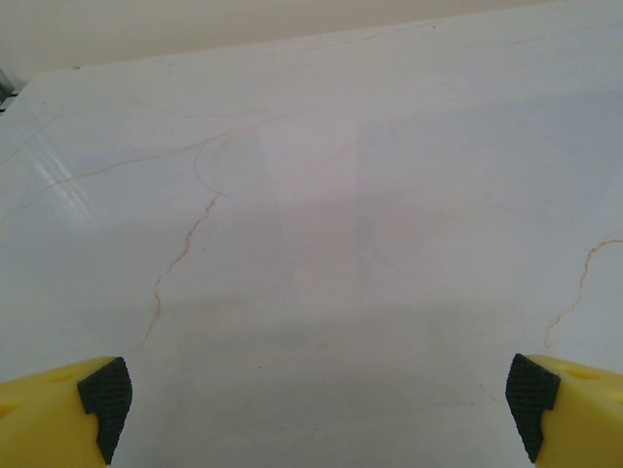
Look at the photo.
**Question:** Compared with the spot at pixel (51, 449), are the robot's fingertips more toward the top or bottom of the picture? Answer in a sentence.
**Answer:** The robot's fingertips are nearer the top of the picture than the spot at pixel (51, 449).

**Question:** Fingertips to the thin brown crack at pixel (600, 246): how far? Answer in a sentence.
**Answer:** Distance is 175 mm.

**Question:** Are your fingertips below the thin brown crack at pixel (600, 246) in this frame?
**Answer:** Yes.

